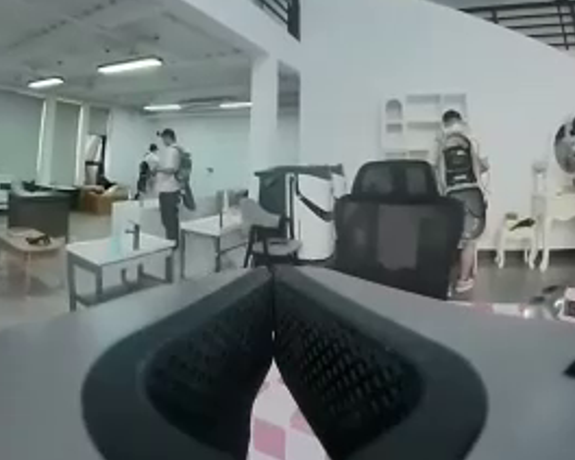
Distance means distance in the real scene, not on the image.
The distance separating point x=356, y=103 and point x=491, y=105 is roughly 1.7 meters.
The distance between the camera and point x=469, y=116 comes out to 3.5 meters.
The distance between the lens and point x=482, y=33 is 3.2 meters.
Looking through the camera, point x=136, y=59 is about 3.5 meters away.
The distance separating point x=136, y=59 and point x=35, y=49 is roughly 1.5 meters.
The real-world distance between point x=482, y=33 and point x=469, y=116 is approximately 1.1 meters.
